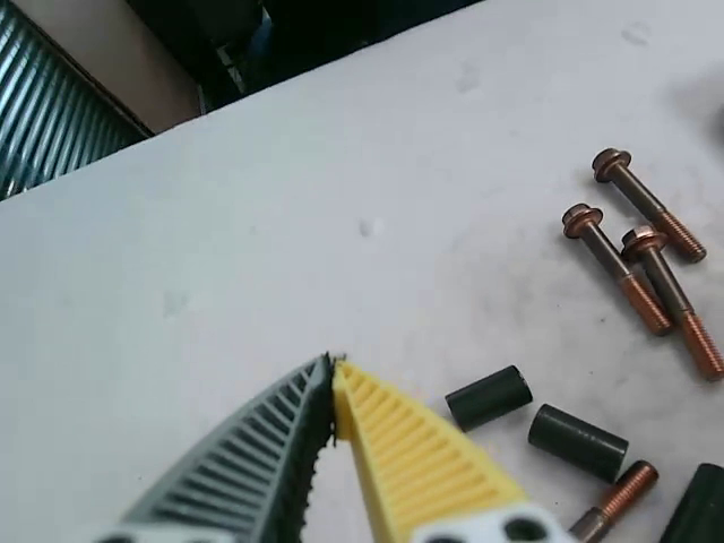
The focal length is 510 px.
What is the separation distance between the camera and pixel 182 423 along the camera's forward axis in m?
0.277

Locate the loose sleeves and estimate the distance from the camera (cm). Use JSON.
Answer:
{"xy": [487, 396], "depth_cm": 22.0}

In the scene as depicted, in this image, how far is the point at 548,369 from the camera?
0.232m

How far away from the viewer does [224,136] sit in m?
0.453

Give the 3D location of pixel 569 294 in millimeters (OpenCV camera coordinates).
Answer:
(101, 10, 250)

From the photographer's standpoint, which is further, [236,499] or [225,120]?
[225,120]

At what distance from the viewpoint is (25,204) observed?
492mm

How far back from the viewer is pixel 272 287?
0.314 m

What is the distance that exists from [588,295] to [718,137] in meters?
0.123

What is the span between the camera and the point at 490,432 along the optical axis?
224mm

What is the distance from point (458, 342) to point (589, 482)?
82 millimetres

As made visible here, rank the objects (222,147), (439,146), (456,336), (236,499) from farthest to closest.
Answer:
(222,147)
(439,146)
(456,336)
(236,499)

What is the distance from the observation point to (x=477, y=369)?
0.793ft

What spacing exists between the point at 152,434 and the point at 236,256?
122 mm

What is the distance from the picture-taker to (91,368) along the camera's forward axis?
32.4cm

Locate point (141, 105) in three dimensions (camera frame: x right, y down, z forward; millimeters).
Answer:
(-751, -573, 1745)

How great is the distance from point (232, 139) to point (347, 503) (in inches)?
12.95

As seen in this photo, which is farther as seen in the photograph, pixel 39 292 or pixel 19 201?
pixel 19 201
